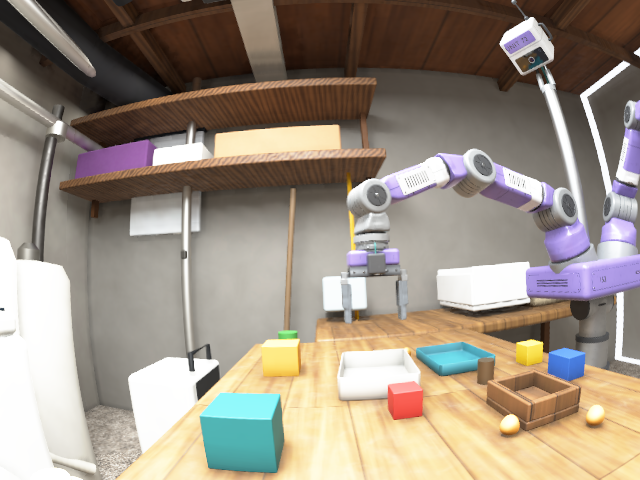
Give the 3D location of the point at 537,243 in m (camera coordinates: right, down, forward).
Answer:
(1.745, 0.028, 2.187)

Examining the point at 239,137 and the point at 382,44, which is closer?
the point at 239,137

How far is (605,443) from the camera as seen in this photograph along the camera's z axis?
9.08 inches

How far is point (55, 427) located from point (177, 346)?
1236 mm

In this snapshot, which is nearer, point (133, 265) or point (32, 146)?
point (32, 146)

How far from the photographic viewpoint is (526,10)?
1.484m

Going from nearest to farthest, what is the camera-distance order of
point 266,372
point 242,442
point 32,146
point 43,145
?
point 242,442 < point 266,372 < point 32,146 < point 43,145

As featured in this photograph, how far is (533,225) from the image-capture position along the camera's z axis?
7.234 ft

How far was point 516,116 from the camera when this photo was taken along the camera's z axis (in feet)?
7.617

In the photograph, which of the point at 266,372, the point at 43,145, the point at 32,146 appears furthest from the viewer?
the point at 43,145

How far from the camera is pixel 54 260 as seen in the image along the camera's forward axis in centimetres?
177.3

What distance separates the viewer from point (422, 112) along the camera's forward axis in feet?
7.589

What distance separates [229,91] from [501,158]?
82.66 inches

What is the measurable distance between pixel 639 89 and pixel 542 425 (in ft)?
10.763

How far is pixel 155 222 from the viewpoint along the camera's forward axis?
2170 millimetres

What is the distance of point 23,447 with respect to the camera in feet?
1.464

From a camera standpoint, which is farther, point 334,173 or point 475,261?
point 475,261

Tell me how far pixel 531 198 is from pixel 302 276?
1.642m

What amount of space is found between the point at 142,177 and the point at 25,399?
1551mm

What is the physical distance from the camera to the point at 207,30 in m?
1.778

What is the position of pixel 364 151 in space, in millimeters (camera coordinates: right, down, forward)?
(252, -501, 1770)

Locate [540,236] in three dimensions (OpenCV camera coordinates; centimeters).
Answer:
(178.4, -2.8, 219.4)

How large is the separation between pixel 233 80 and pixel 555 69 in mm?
2838
